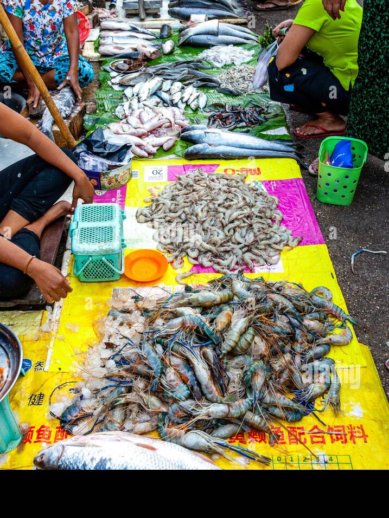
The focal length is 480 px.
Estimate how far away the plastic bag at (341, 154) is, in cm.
396.1
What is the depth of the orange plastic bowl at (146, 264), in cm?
336.3
